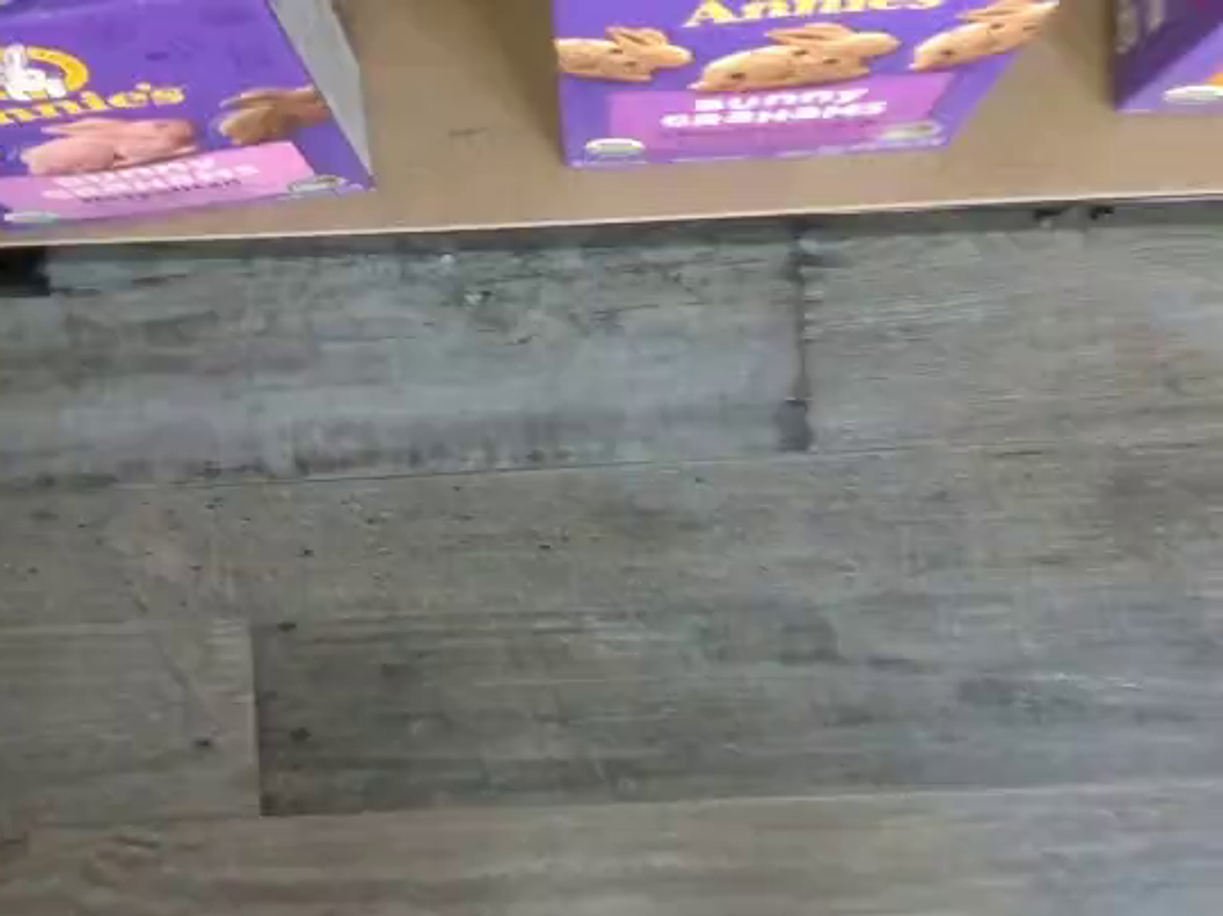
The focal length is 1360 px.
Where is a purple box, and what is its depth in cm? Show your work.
Pixel: (669, 80)
Edges: (562, 82), (992, 82)
Apparent size = 992 - 562 = 430 px
Real size ~ 13.6 cm
Depth = focal length * real size / apparent size = 1360 * 13.6 / 430 = 43.0 cm
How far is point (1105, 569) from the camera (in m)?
0.564
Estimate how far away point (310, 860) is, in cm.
58.4
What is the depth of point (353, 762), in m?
0.582
